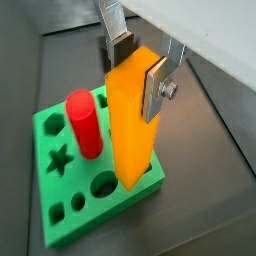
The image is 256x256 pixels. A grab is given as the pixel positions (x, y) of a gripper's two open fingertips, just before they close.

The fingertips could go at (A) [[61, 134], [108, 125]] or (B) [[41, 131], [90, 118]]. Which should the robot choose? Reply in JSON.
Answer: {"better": "A", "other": "finger_hits_object"}

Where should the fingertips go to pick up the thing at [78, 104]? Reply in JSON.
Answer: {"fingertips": [[64, 128], [102, 110]]}

